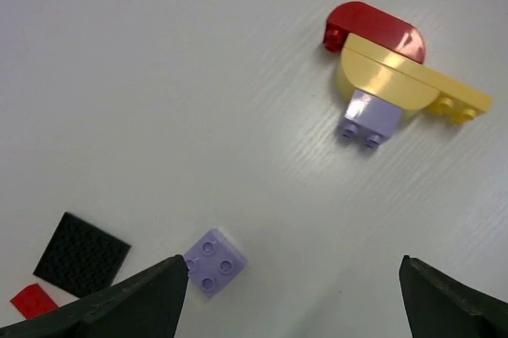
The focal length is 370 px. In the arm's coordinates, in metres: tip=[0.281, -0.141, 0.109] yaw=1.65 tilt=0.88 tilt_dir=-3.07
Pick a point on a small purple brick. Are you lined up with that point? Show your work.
Small purple brick: at (214, 261)
Where the gripper would land if it went straight down: (297, 250)
Gap right in the picture ≈ -0.051 m
Gap up in the picture ≈ -0.005 m
Picture right, in the arm's axes = (cos(yaw), sin(yaw)) = (cos(1.65), sin(1.65)) = (-0.079, 0.997)
Picture up, in the arm's axes = (-sin(yaw), cos(yaw)) = (-0.997, -0.079)
Move = gap right × picture right + gap up × picture up = -0.051 × (-0.079, 0.997) + (-0.005) × (-0.997, -0.079) = (0.009, -0.050) m
Goal = tip + move = (0.281, -0.141) + (0.009, -0.050) = (0.290, -0.191) m
Distance to move = √(0.009² + (-0.050)²) = 0.051 m
Lined up (within 0.02 m)? 0.051 ≥ 0.02, so no
